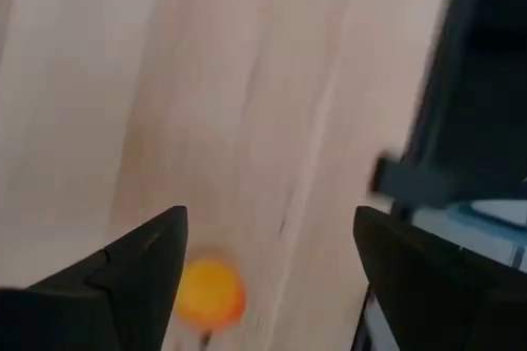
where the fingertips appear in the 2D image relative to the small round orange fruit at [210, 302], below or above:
above
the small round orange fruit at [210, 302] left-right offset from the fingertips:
left: 2.5 cm
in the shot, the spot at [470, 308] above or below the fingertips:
below
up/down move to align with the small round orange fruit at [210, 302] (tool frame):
down: 6.1 cm
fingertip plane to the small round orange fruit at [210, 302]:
3.3 cm
